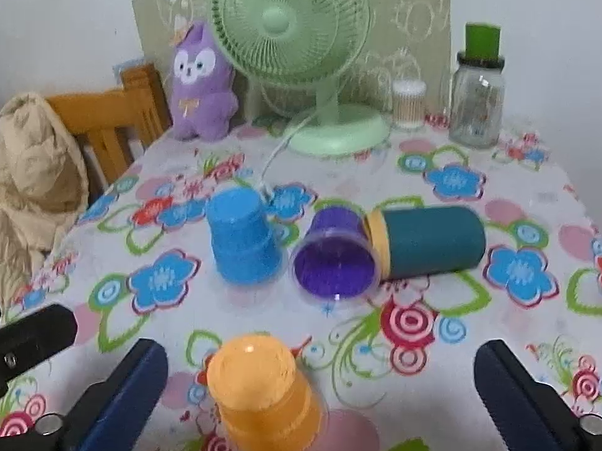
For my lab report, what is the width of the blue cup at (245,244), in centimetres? Maybe 5.7 cm.
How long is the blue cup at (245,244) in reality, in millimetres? I'd guess 92 mm.
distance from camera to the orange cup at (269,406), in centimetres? Somewhere near 18.8 cm.
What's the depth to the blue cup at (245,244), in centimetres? Roughly 33.4 cm from the viewpoint.
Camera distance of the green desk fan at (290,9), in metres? Close to 0.387 m.
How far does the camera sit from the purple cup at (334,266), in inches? 14.3 in, roughly.
